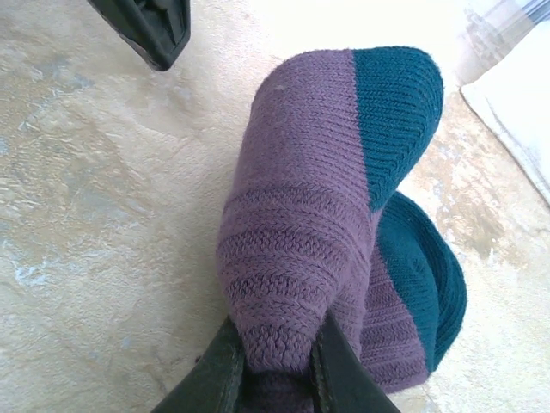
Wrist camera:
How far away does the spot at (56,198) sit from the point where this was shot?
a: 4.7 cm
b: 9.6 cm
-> b
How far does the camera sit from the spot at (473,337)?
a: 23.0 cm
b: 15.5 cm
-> b
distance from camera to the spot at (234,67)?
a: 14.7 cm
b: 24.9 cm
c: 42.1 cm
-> a
